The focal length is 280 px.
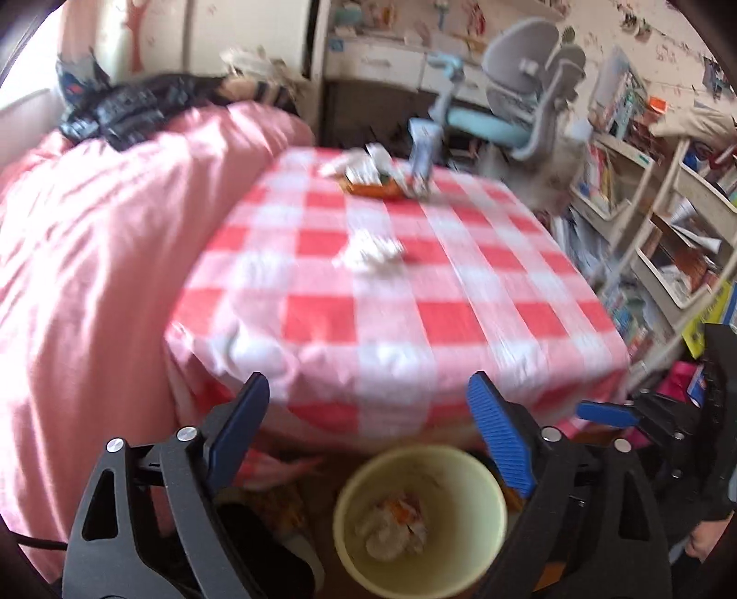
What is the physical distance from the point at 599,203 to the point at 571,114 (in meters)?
0.760

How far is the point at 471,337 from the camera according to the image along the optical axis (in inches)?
9.20

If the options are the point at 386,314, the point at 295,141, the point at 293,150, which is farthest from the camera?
the point at 295,141

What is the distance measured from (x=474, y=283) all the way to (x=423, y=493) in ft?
1.350

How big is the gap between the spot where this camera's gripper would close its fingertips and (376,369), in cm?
7.2

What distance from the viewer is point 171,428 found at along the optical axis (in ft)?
0.608

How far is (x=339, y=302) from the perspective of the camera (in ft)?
0.789

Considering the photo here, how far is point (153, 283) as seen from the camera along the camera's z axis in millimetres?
205

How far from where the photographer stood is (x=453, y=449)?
1.071 ft

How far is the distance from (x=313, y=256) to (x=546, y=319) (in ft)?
0.846

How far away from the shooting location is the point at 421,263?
30.3 cm

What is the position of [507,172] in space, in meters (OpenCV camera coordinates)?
(0.644, -0.584, 1.092)

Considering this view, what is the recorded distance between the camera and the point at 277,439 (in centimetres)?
25.2

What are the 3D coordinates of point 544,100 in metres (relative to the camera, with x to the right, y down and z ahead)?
(0.522, -0.585, 0.555)

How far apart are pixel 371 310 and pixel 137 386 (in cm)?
20.6

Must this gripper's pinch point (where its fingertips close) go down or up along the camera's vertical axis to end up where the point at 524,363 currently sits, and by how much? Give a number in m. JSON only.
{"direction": "down", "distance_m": 0.021}

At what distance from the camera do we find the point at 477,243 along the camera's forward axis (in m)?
0.359

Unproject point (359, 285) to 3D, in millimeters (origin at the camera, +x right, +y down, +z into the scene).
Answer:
(-7, -13, 261)

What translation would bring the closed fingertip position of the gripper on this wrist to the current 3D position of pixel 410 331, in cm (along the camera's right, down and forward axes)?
(3.5, -0.9, 9.8)

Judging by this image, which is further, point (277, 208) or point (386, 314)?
point (277, 208)

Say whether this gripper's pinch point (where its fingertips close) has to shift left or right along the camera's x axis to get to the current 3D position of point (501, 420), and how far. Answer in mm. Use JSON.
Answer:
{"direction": "right", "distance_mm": 45}

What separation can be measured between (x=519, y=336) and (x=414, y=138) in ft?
0.966

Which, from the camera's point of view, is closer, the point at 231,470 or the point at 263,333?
the point at 231,470

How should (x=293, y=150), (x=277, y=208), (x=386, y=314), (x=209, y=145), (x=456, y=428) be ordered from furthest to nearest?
(x=293, y=150) > (x=209, y=145) > (x=277, y=208) > (x=456, y=428) > (x=386, y=314)

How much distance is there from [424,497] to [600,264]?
0.905m

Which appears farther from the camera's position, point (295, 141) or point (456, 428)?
point (295, 141)

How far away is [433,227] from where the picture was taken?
1.201 feet
